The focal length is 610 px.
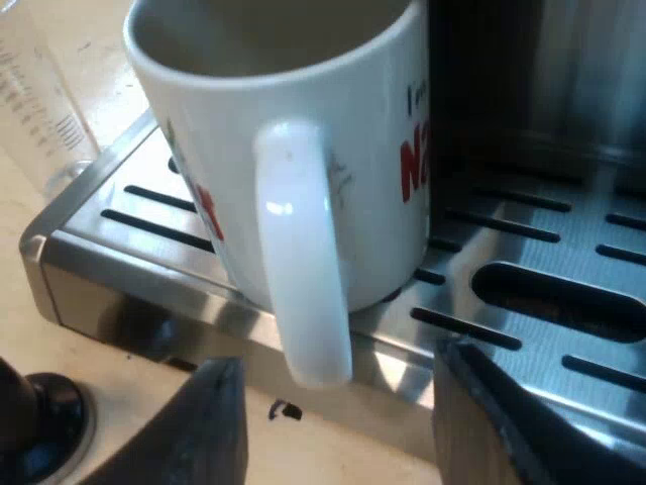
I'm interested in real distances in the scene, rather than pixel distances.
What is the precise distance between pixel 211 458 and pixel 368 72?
3.47 inches

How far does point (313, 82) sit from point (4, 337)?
0.237 metres

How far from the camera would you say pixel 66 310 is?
0.267 meters

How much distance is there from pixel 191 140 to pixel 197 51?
56 mm

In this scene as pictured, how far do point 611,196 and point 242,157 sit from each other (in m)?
0.148

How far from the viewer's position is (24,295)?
0.315 metres

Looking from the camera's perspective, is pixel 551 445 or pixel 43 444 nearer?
pixel 551 445

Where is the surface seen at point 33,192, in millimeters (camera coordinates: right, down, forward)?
(-177, -36, 369)

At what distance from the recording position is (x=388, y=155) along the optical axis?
0.161 meters

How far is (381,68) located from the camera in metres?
0.140

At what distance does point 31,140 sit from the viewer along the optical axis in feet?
1.058

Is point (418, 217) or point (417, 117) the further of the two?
point (418, 217)

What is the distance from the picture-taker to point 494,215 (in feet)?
0.762

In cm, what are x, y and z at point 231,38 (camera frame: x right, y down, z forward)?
(-3.3, -7.0, 20.3)

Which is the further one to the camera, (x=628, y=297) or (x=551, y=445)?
(x=628, y=297)

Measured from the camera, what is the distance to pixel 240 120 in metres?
0.143

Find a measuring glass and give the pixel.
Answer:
(40, 101)

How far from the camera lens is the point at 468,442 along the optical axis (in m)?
0.101
